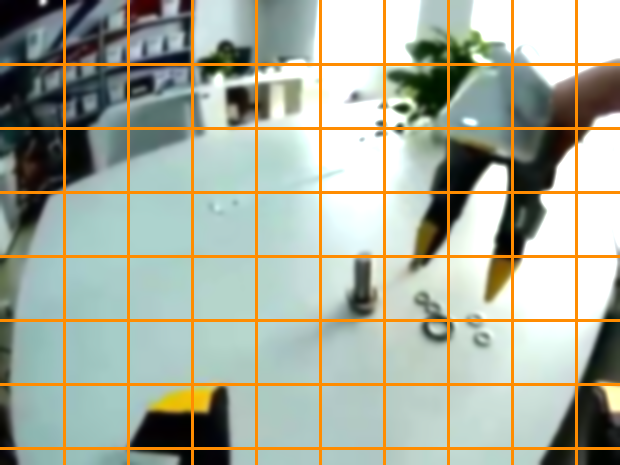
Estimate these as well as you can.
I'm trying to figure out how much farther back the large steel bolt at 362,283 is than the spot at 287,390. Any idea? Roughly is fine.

The gap is 6 cm.

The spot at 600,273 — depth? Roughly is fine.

I'd say 34 cm.

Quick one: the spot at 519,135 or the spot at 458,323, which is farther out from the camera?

the spot at 458,323

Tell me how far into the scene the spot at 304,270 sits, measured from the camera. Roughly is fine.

41 cm, roughly.

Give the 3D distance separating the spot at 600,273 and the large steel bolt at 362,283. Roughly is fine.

Straight line: 38 cm.

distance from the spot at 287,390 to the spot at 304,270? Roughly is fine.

Roughly 17 cm in a straight line.

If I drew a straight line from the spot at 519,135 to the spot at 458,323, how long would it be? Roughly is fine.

Close to 22 cm.

